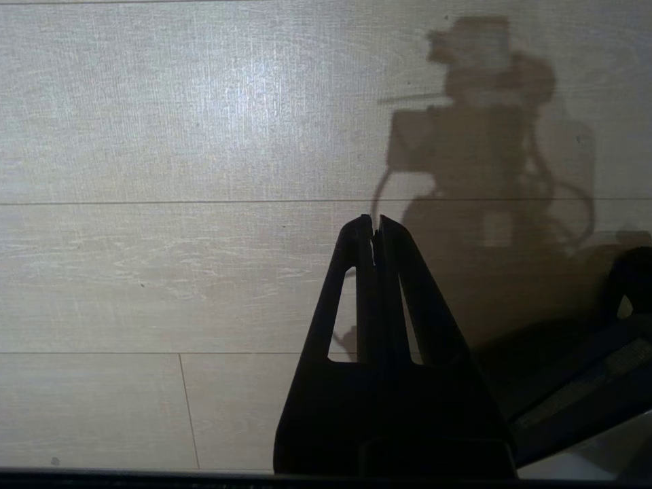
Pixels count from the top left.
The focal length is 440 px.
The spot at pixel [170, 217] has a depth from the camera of 19 in.
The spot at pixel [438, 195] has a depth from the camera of 19 in.
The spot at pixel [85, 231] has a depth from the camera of 20 in.
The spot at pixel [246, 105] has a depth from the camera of 18 in.
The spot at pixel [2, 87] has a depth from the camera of 18 in.
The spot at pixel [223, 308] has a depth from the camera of 21 in.
